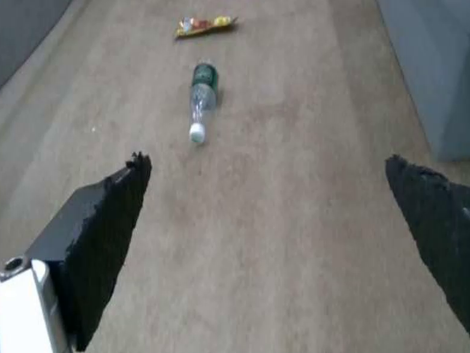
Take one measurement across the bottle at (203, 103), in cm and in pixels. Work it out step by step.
Physical size ≈ 5.8 cm
Opposite edges: (190, 103), (215, 104)
Size in pixels = √((215 − 190)² + (104 − 103)²) = 25 px
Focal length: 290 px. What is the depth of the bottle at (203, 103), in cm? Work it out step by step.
Depth = focal length × physical size / size in pixels = 290 × 5.8 / 25 = 67.3 cm
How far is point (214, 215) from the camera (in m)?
0.52
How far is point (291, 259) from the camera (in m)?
0.44
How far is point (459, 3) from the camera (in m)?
0.34
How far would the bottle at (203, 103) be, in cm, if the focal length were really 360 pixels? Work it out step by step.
Depth = focal length × physical size / size in pixels = 360 × 5.8 / 25 = 83.5 cm
